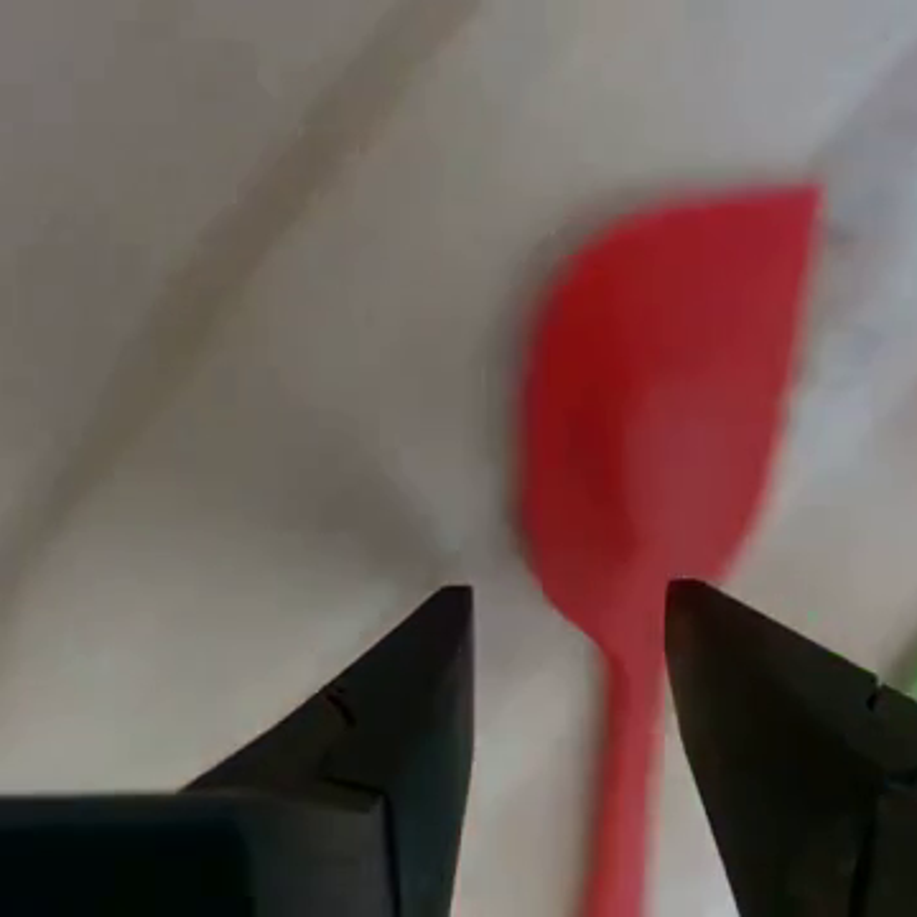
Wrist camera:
* **TCP advance needed to reach the red spatula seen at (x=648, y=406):** 1 cm
* **L/R of the red spatula w.r.t. gripper:** Right
* **Up/down to aim the fingers at the red spatula (camera frame):** Up
